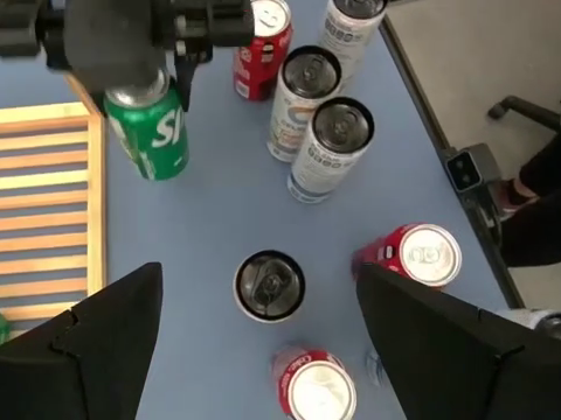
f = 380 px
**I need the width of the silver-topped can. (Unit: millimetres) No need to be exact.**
I'd put it at 56 mm.

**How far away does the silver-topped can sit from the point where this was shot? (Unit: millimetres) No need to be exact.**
It's roughly 297 mm from the lens.

